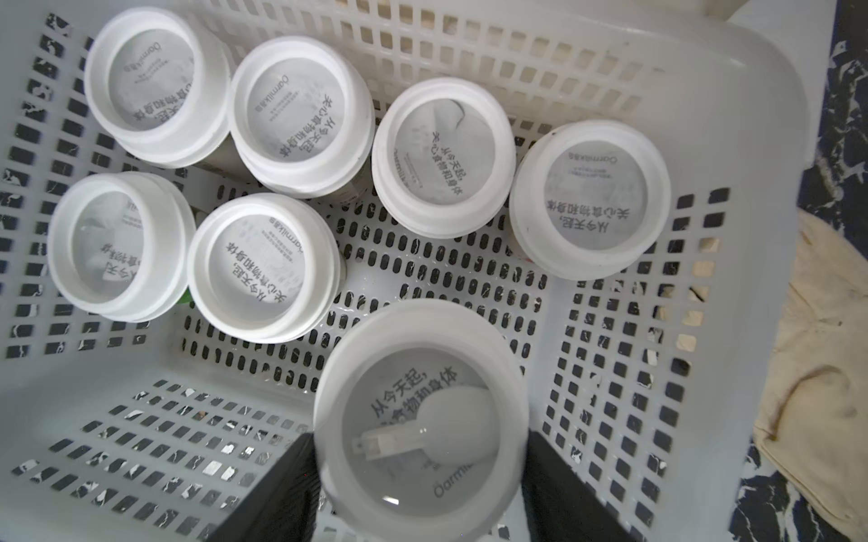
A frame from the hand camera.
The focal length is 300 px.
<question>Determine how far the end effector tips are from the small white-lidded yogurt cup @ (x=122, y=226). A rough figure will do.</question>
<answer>182 mm</answer>
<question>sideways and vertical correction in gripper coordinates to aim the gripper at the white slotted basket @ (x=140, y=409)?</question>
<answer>173 mm to the left / 65 mm down</answer>
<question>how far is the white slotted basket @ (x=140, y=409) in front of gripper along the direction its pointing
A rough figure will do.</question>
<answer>68 mm</answer>
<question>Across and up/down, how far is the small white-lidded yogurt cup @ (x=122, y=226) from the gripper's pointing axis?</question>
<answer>155 mm to the left / 38 mm up</answer>
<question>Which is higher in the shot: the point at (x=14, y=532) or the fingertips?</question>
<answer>the fingertips</answer>
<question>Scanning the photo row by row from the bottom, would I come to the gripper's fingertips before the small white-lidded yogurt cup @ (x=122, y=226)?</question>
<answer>yes</answer>
